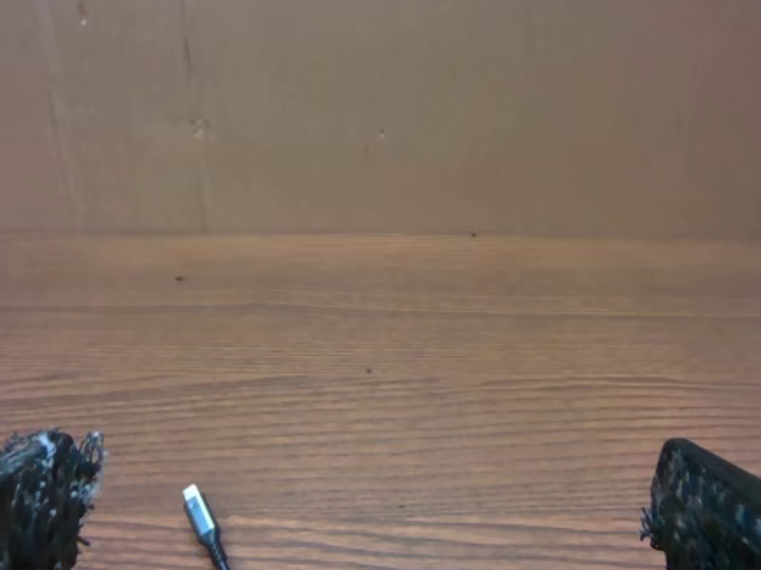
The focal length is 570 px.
the small plug located at (206, 530) sideways distance from gripper ... 8.9 centimeters left
end effector to the small plug located at (206, 530) axial ... 13.2 centimeters
the small plug located at (206, 530) vertical displacement from fingertip boresight, wrist camera ... 17.5 centimeters down
